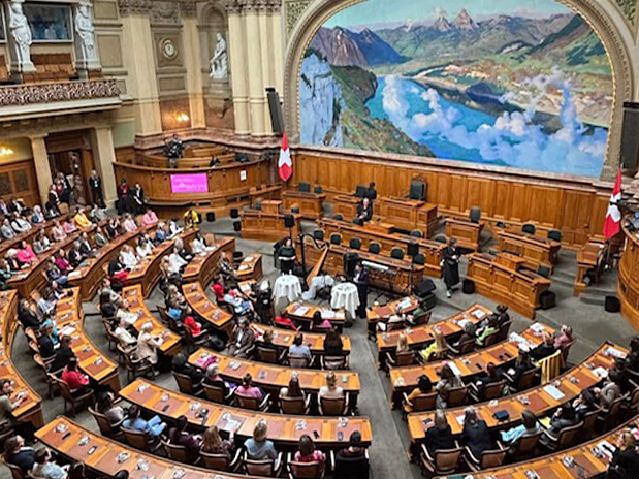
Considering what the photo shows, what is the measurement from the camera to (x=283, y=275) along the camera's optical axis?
15.4 m

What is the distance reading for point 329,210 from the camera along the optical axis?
20857 mm

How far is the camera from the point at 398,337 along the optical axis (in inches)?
430

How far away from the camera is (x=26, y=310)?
11.8m

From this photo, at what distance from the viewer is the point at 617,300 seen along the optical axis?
1257 centimetres

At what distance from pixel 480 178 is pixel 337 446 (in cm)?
1203

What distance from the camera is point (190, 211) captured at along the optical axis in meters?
19.3

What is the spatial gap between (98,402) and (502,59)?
14.4 metres

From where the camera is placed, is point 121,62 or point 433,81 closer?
point 433,81

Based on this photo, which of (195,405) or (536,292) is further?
(536,292)

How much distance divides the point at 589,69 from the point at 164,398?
13926 millimetres

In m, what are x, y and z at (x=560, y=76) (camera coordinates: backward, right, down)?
(-15.67, 6.91, -4.67)

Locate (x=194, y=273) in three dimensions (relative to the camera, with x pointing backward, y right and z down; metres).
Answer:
(-14.70, -3.35, 0.90)

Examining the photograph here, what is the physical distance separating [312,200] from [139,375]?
1049 centimetres

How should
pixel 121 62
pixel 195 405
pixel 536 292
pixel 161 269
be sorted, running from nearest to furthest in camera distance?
1. pixel 195 405
2. pixel 536 292
3. pixel 161 269
4. pixel 121 62

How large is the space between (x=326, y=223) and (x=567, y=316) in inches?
304

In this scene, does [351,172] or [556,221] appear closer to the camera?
[556,221]

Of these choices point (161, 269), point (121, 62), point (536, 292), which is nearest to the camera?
point (536, 292)

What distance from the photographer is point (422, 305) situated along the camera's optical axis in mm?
12711

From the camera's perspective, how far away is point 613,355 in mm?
9762

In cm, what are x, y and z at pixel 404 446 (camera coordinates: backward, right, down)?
(-901, 140, 341)

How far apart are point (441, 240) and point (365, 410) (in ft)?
24.9

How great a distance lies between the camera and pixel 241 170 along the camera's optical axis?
21599 mm
